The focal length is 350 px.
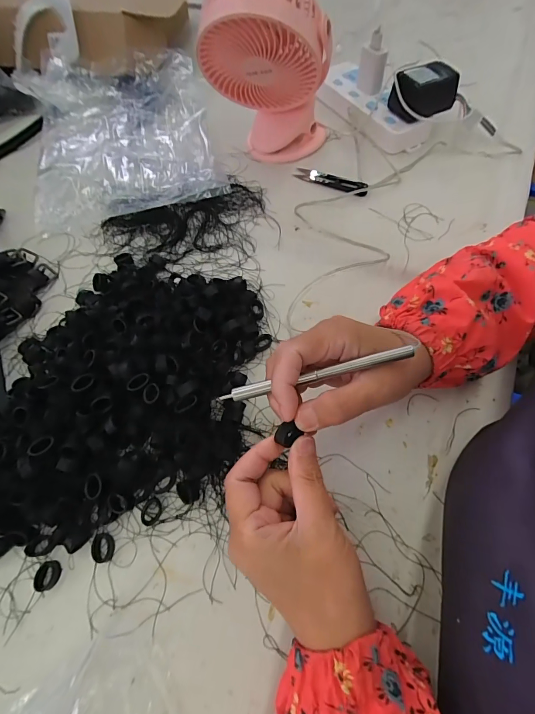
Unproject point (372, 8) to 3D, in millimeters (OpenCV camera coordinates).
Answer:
(190, -631, 636)

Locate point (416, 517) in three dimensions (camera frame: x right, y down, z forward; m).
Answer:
(0.120, 0.129, 0.275)

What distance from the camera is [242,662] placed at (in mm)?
239

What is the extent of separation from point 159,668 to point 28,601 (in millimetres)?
115

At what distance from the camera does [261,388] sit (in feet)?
0.782

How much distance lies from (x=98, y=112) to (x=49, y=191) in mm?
188

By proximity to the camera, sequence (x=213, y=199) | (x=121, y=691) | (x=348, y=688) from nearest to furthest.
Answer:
(x=348, y=688)
(x=121, y=691)
(x=213, y=199)

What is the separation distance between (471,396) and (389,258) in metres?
0.167

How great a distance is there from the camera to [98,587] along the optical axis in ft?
0.874

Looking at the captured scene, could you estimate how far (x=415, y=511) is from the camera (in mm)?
277

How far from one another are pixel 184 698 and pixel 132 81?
2.458 feet

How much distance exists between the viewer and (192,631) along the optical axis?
0.249 meters

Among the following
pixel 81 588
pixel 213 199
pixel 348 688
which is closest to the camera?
pixel 348 688

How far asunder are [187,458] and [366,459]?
154 millimetres

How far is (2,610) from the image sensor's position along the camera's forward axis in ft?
0.852

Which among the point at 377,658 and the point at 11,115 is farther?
the point at 11,115

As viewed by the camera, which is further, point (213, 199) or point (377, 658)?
point (213, 199)

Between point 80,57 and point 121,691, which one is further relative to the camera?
point 80,57

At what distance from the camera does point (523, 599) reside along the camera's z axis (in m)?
0.164

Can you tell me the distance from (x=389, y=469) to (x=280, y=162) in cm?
41.5

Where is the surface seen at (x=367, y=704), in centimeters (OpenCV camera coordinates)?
(5.0, 17.2, 16.9)

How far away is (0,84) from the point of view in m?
0.505

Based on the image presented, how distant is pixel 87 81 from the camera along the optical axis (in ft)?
1.758
